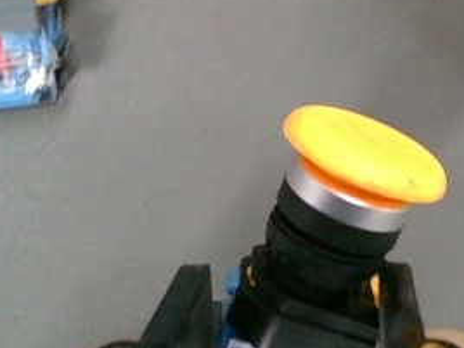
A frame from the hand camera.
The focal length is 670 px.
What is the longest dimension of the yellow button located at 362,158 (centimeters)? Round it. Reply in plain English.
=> Along its longest axis, the yellow button located at 362,158 measures 4 cm.
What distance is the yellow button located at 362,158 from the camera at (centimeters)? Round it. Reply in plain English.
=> Along the camera's viewing axis, the yellow button located at 362,158 is 14 cm out.
